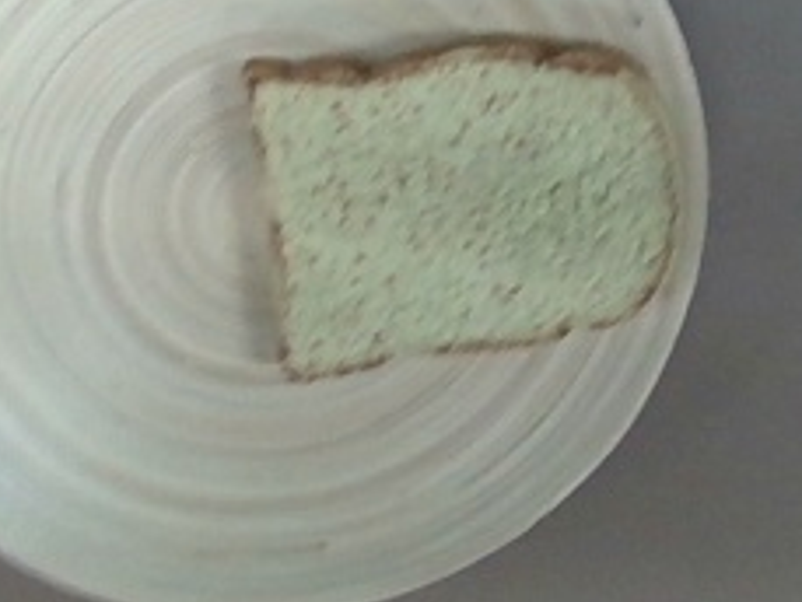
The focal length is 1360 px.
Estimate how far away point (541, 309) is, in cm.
48.9
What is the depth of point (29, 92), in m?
0.451
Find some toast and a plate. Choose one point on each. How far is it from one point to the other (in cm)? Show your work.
Toast: at (460, 201), depth ≈ 47.8 cm
Plate: at (50, 194), depth ≈ 46.9 cm
Gap in the image plane ≈ 14.2 cm
Depth gap = 47.8 − 46.9 = 0.9 cm
Distance = √(gap in the image plane² + depth gap²) = √(14.2² + 0.9²) = 14.2 cm
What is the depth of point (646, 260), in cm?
48.0
